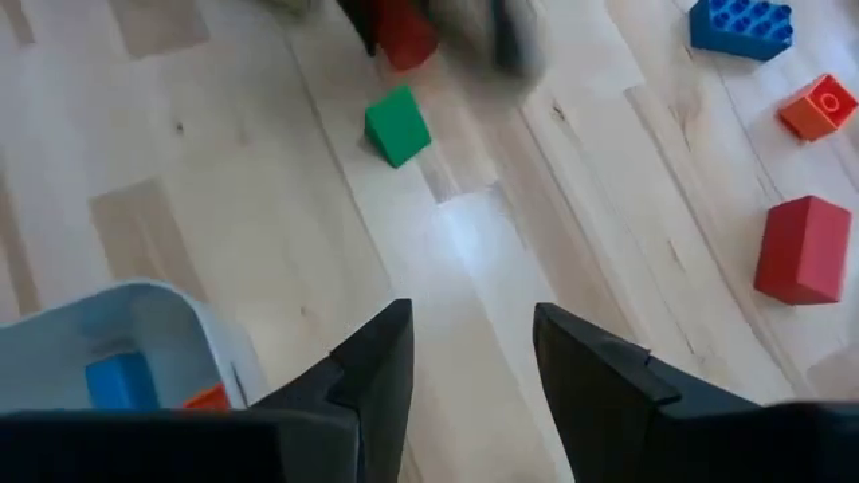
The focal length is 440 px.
1. In the image, which direction should the orange block seen at (815, 113) be nudged to increase its distance from the small green block seen at (395, 126), left or right?
right
2. If the arms must not cross, with one working from the image's left and the other from its right, which object goes to the right arm, the small green block seen at (395, 126) or the orange block seen at (815, 113)?
the orange block
